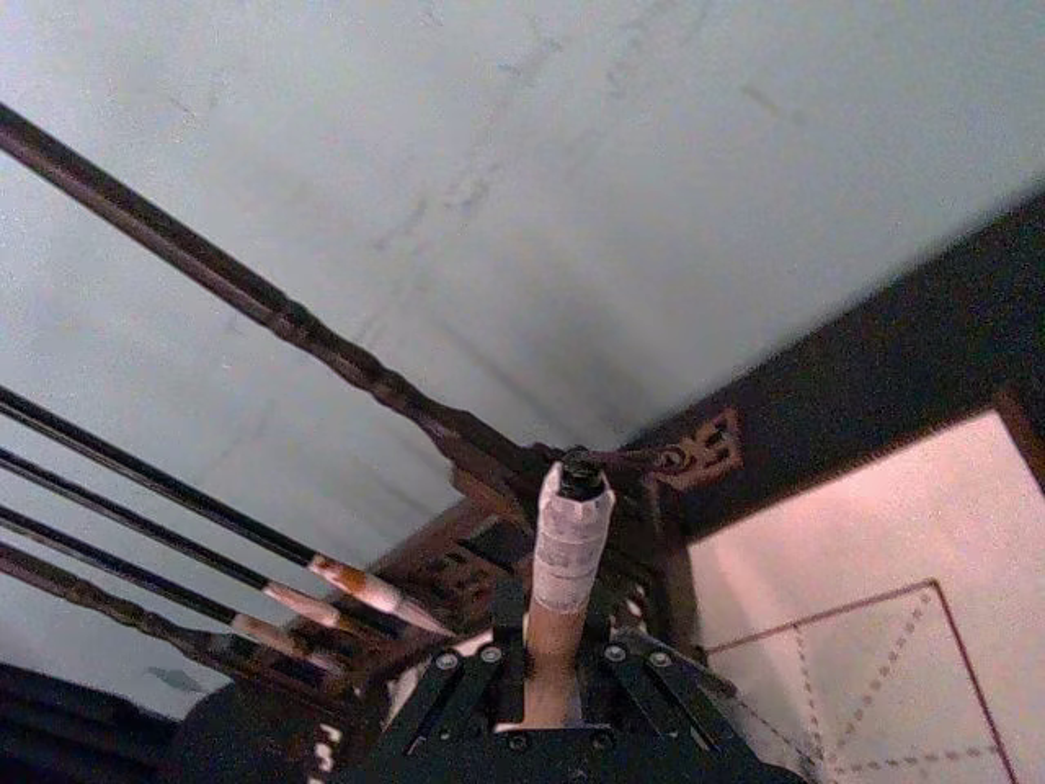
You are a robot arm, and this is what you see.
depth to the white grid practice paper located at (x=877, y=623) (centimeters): 21
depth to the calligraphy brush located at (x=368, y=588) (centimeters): 29
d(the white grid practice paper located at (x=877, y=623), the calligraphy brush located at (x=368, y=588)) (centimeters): 20
